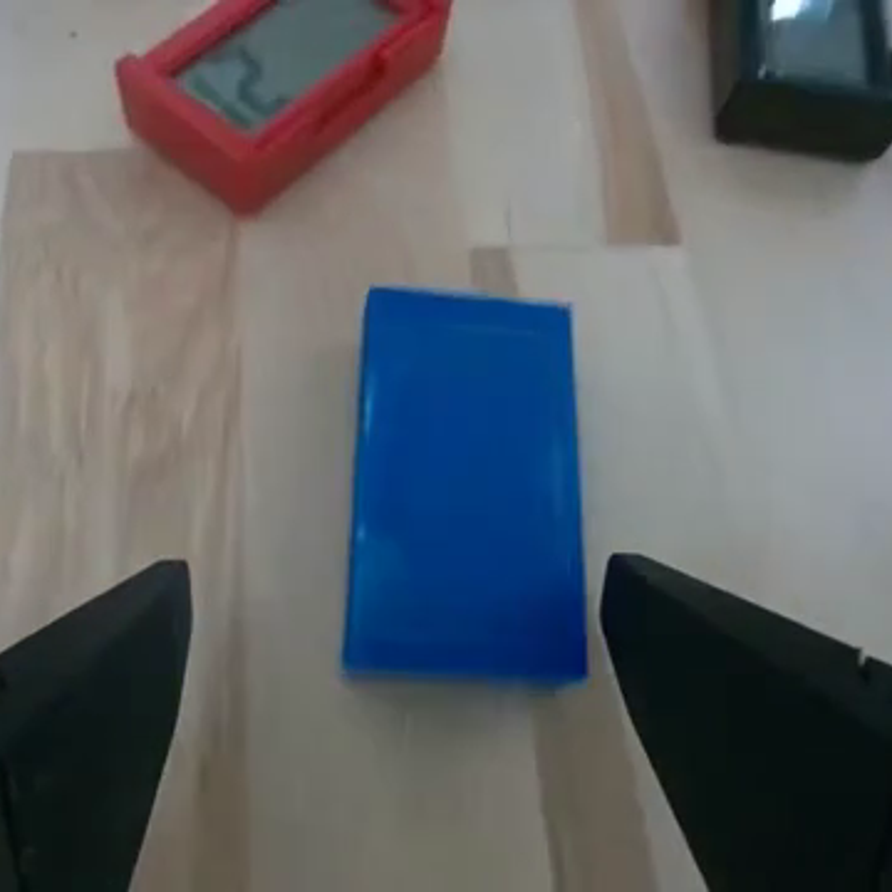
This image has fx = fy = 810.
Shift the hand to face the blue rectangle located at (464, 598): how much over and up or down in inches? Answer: Jog 0.4 inches right and 0.2 inches down.
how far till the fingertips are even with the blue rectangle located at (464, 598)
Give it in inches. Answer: 0.3 inches along the approach axis.
